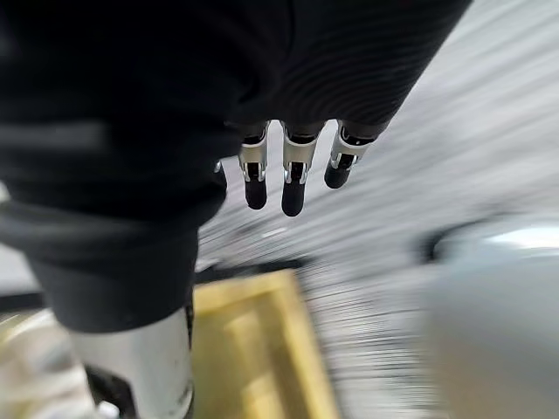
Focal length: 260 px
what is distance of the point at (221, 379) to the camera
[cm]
~41.7 cm
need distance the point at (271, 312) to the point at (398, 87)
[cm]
~55.4 cm
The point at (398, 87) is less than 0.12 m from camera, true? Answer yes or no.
Yes
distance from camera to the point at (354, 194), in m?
~0.593 m
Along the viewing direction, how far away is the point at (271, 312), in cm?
~57.2 cm
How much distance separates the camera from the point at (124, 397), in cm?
~6.2 cm
